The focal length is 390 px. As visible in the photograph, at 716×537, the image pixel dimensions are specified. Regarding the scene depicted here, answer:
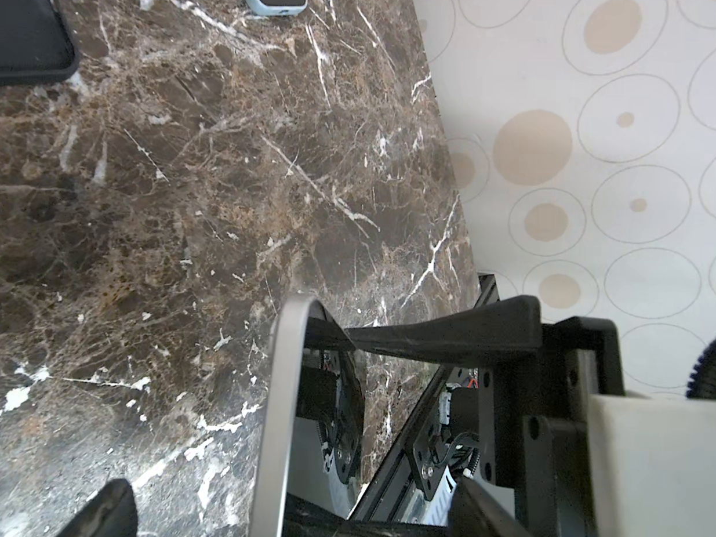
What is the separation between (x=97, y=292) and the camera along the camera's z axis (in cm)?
17.8

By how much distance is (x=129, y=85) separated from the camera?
0.206m

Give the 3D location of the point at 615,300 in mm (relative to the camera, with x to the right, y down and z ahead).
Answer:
(387, 47, 677)

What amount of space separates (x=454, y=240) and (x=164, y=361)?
0.480m

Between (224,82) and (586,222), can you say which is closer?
(224,82)

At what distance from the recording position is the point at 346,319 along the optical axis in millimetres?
356

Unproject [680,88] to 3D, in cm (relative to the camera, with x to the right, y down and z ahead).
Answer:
(38.9, -20.7, 56.5)

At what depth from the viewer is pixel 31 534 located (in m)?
0.143

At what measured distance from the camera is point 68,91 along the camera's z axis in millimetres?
177

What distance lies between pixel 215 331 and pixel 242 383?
39 millimetres

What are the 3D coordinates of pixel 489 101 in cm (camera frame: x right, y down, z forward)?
(19.5, -24.2, 65.7)

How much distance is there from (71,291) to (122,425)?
68 millimetres

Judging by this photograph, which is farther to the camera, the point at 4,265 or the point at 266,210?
the point at 266,210

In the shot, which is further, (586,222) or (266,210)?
(586,222)

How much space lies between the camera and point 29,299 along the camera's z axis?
0.153 meters

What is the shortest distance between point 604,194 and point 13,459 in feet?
2.361

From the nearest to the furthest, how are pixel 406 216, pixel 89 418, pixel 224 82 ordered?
1. pixel 89 418
2. pixel 224 82
3. pixel 406 216

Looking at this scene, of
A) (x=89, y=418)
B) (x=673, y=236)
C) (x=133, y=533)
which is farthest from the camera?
(x=673, y=236)

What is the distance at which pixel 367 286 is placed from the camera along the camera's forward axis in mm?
394

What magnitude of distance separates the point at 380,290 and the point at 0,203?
1.054ft

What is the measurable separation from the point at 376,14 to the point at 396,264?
281 millimetres

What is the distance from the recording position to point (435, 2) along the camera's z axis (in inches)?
25.27

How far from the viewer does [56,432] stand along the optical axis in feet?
0.508
